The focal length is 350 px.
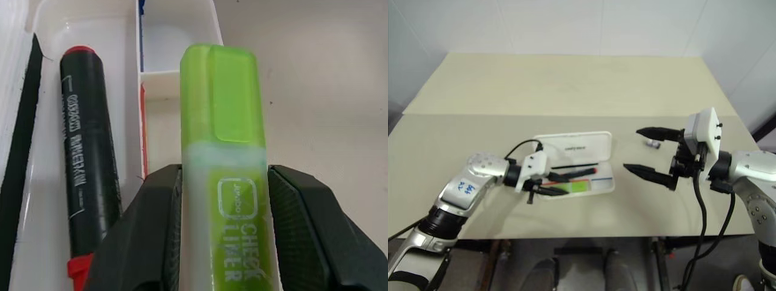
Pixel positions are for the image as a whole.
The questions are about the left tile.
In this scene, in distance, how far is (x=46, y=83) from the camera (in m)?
0.158

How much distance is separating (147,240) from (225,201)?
29mm

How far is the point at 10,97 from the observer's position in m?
0.151

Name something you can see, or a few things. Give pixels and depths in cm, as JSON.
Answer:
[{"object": "light-green marker", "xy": [226, 212], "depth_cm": 8.7}, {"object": "red cap", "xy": [79, 267], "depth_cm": 10.4}]

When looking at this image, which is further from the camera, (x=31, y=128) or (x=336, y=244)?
(x=31, y=128)

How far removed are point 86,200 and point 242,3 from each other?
0.443ft

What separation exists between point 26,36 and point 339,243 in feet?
0.547

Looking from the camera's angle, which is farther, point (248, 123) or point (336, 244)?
point (248, 123)

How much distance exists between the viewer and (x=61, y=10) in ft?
0.600

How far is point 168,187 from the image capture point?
8.1 centimetres

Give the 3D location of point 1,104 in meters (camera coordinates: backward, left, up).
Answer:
(-0.148, 0.081, 0.017)

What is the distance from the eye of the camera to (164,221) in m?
0.069

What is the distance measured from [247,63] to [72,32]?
0.347ft

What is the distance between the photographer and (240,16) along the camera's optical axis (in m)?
0.183

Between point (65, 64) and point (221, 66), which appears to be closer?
point (221, 66)

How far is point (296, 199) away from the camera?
7.4cm

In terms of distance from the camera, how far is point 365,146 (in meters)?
0.140

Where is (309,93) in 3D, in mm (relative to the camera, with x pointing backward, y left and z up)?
(-155, -52, 23)
